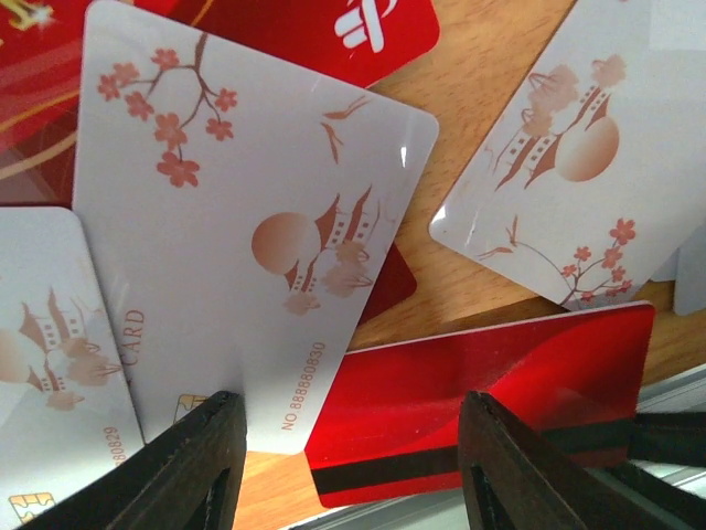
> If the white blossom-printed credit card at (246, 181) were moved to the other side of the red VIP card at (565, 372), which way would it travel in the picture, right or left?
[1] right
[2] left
1
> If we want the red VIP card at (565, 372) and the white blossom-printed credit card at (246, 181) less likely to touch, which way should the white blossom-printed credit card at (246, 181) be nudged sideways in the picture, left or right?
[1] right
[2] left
2
